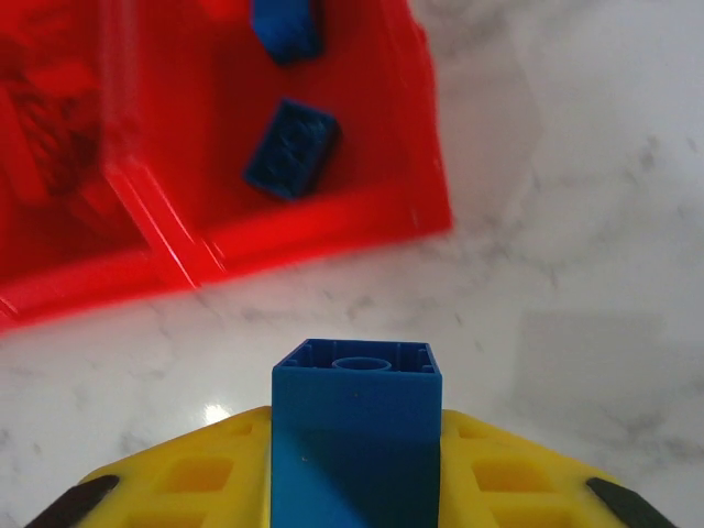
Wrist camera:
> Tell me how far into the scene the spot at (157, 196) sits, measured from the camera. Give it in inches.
about 6.9 inches
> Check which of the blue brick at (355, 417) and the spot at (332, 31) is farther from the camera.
the spot at (332, 31)
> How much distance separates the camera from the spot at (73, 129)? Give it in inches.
about 9.6 inches
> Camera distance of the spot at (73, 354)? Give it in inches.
about 9.8 inches
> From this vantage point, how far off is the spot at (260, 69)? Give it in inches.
about 10.0 inches
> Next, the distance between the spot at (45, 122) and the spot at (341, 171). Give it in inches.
about 6.7 inches
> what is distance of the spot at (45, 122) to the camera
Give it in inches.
about 9.4 inches
